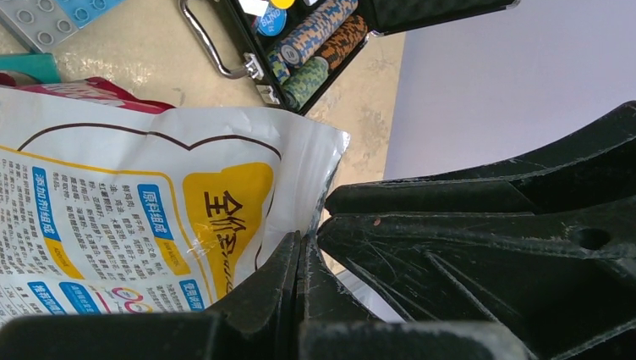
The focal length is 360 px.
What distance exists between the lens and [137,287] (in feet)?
0.630

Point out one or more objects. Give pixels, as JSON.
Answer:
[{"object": "printed film", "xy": [125, 194]}]

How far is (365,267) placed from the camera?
0.414 ft

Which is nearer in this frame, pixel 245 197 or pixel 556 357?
pixel 556 357

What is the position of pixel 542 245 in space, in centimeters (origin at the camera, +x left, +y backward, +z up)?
(-6.4, -10.3, -1.9)

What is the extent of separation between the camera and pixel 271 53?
1.432ft

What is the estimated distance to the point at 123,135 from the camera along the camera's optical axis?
0.160 meters

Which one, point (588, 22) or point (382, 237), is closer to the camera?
point (382, 237)

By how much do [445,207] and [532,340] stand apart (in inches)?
2.05

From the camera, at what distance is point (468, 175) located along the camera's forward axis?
0.452 ft

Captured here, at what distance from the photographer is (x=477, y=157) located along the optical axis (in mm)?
679

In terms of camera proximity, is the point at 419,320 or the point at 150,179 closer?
the point at 419,320

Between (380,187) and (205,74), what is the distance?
1.084 feet

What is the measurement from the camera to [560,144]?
5.37 inches

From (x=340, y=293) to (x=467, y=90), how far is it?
67.6 centimetres

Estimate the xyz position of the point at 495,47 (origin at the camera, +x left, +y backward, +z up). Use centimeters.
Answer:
(-31.2, -63.2, 23.3)

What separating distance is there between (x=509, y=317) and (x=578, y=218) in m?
0.041

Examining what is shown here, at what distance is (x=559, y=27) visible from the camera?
0.568 metres
